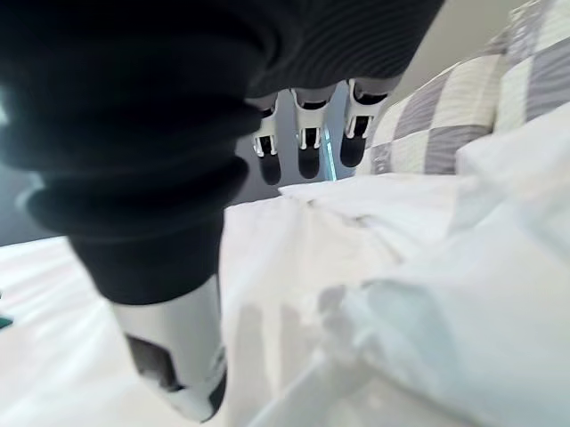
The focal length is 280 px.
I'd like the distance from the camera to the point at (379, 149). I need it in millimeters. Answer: Close to 823 millimeters.
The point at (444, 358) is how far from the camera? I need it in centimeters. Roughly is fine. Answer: Maybe 16 centimeters.
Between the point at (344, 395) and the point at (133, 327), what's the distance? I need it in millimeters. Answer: Just about 142 millimeters.
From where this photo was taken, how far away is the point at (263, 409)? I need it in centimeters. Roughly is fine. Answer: Looks like 18 centimeters.
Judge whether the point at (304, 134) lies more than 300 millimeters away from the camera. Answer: No
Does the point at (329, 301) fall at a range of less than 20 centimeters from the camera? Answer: No
